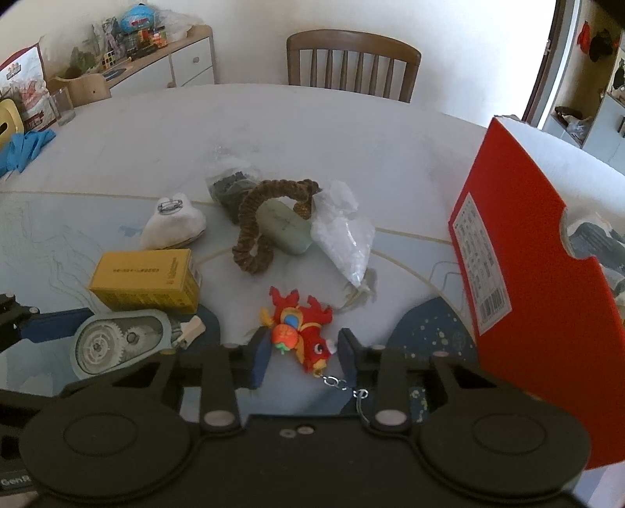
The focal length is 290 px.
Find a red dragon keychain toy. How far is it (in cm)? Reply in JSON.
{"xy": [296, 325], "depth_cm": 16.2}
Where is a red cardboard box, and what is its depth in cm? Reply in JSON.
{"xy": [547, 325], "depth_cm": 10.2}
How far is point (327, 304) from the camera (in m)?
0.19
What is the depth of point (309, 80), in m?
0.90
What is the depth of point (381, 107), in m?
0.37
